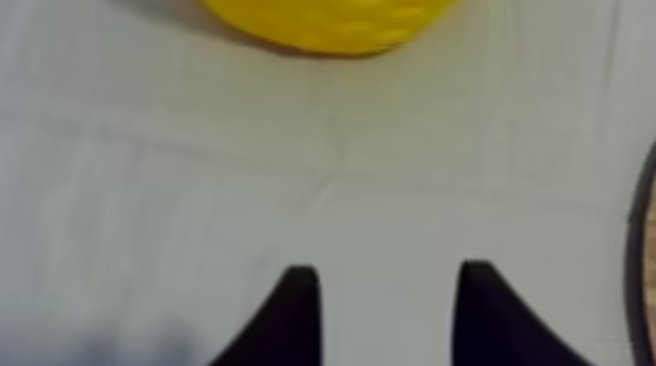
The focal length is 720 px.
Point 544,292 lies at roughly 35.0 cm from the camera.
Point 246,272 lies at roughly 34.0 cm from the camera.
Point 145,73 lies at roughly 37.7 cm from the camera.
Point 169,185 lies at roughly 35.4 cm from the camera.
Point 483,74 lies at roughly 40.0 cm from the camera.
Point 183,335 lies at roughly 32.4 cm from the camera.
